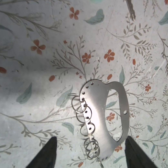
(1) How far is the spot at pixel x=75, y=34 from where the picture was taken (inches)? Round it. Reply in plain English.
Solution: From where the picture was taken, the spot at pixel x=75, y=34 is about 5 inches away.
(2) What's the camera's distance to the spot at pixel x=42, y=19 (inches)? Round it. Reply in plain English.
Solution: The distance from the camera to the spot at pixel x=42, y=19 is 5 inches.
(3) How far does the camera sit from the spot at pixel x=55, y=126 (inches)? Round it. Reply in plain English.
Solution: Along the camera's viewing axis, the spot at pixel x=55, y=126 is 6 inches out.
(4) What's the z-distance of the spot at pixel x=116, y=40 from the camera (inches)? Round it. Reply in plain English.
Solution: The distance between the lens and the spot at pixel x=116, y=40 is 6 inches.
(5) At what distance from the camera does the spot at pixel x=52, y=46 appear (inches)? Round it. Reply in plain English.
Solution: The spot at pixel x=52, y=46 appears at a camera distance of 5 inches.
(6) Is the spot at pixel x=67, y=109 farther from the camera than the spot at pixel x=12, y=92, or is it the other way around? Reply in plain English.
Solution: Of the spot at pixel x=67, y=109 and the spot at pixel x=12, y=92, the camera is farther from the spot at pixel x=67, y=109.
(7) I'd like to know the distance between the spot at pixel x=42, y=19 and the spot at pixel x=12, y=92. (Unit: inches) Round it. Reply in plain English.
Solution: The 3D distance between the spot at pixel x=42, y=19 and the spot at pixel x=12, y=92 comes to 3 inches.
